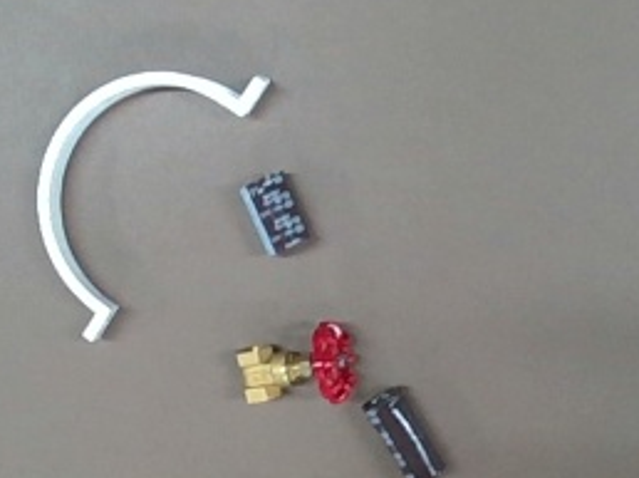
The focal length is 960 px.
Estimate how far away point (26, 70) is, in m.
0.613
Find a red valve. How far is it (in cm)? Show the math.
Pixel: (330, 340)
Edges: (335, 323), (335, 402)
Apparent size = 402 - 323 = 79 px
Real size ~ 4.9 cm
Depth = focal length * real size / apparent size = 960 * 4.9 / 79 = 59.5 cm
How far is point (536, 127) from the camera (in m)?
0.597
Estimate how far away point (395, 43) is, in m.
0.593
